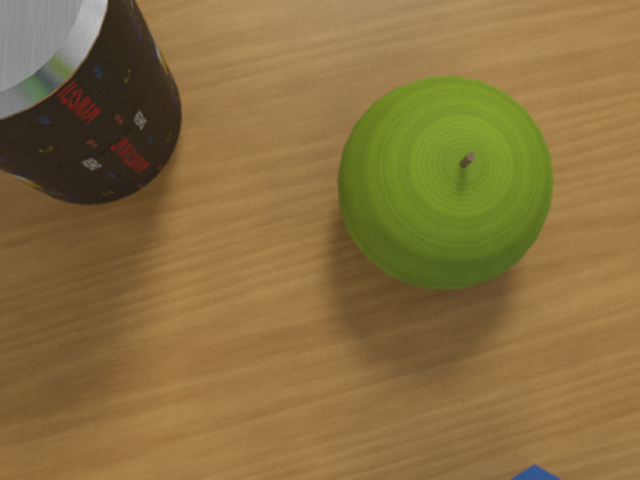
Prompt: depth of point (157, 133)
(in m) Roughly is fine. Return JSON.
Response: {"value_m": 0.26}

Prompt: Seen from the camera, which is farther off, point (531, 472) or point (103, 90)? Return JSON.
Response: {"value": "point (531, 472)"}

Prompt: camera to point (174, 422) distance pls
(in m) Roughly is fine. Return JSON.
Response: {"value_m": 0.28}

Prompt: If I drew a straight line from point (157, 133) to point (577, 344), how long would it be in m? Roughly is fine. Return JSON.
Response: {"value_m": 0.17}

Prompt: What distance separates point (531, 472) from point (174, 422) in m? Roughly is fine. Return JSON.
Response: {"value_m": 0.13}

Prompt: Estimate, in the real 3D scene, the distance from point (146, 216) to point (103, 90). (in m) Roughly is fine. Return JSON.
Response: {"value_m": 0.10}

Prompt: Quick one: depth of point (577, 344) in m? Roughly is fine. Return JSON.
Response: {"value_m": 0.29}

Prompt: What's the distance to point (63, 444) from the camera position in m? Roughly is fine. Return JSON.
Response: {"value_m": 0.28}

